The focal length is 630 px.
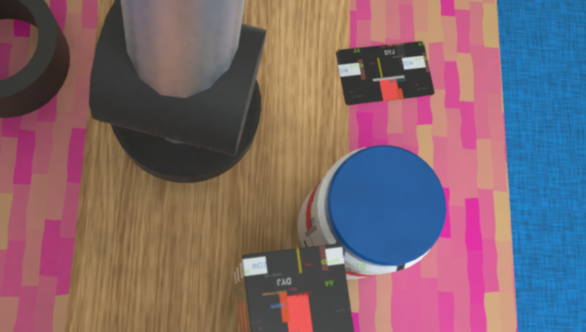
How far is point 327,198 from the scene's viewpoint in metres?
0.417

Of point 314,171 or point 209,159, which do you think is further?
point 314,171

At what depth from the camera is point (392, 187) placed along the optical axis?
1.386 ft

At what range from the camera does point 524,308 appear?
1227mm

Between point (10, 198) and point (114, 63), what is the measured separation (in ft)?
0.596

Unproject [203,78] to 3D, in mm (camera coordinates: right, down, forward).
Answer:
(-57, -56, 403)

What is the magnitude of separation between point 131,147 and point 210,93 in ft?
0.387

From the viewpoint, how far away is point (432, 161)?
1.868 feet

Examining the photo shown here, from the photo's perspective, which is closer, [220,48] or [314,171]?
[220,48]

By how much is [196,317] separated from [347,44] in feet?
0.915

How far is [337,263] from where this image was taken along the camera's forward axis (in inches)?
14.81

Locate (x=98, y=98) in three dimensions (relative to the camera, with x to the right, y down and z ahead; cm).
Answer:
(-13.1, -4.5, 42.4)

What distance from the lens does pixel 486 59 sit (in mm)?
599

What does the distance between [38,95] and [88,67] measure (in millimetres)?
53

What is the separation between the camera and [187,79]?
398 mm

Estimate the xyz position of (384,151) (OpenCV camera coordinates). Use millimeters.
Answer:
(62, -10, 427)

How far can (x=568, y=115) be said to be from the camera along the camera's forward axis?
132.9 cm

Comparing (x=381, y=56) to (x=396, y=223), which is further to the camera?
(x=381, y=56)

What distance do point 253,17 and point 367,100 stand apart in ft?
0.427

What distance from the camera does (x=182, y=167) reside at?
1.655 feet

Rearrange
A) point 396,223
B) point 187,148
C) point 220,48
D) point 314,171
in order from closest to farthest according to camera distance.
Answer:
point 220,48 < point 396,223 < point 187,148 < point 314,171

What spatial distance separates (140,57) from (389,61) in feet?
0.883

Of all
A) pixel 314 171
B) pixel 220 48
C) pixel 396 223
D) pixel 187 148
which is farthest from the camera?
pixel 314 171
